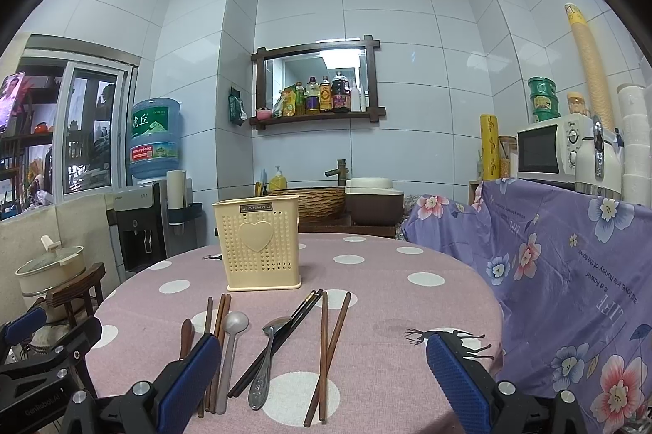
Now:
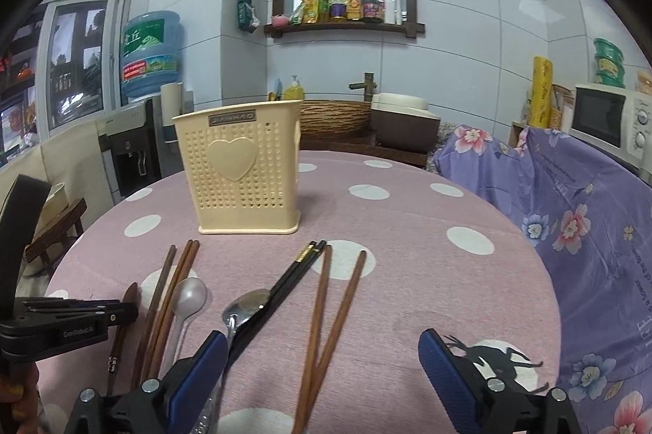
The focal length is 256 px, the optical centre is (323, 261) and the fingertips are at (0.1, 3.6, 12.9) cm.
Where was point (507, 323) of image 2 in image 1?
[453, 319]
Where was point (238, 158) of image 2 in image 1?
[260, 236]
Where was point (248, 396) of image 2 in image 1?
[288, 367]
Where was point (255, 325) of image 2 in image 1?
[285, 334]
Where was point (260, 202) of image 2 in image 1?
[275, 266]
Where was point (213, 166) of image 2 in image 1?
[242, 241]
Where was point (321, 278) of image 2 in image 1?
[323, 309]
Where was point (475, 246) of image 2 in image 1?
[430, 281]
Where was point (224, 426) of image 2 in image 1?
[274, 383]
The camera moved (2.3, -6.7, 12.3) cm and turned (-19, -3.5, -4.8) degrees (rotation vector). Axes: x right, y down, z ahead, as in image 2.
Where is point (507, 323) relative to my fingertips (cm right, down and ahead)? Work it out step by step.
Match in image 1: (453, 319)
Lens distortion: significant, but it mostly cancels in the depth
Corrected for the turn = (453, 319) rotated by (19, 3.5, 4.8) degrees = (468, 245)
Shift in y = 245 − 323 = -78 px
Pixels from centre = 245 − 261 = -16 px
Depth = (focal length × move down − pixels from centre × move ahead) / shift = (256 × (-6.7) − (-16) × 12.3) / (-78) = (-1715.2 − (-196.8)) / (-78) = -1518.4 / (-78) = 19.5 cm
Right of the camera ≈ 17.8 cm
Down from the camera ≈ 6.0 cm
From the fingertips = (right, down, depth) − fingertips = (17.8, 6.0, 19.5) − (0.1, 3.6, 12.9) = (17.7, 2.4, 6.6) cm
Is that point where the fingertips would close? no
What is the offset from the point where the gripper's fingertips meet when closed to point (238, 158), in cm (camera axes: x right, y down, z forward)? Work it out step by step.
Match in image 1: (260, 236)
Lens distortion: too large to triangulate
Depth ≈ 24.6 cm
Right of the camera ≈ -8.9 cm
Down from the camera ≈ -10.9 cm
From the fingertips = (right, down, depth) − fingertips = (-8.9, -10.9, 24.6) − (0.1, 3.6, 12.9) = (-9.0, -14.5, 11.7) cm
Is that point where the fingertips would close? no
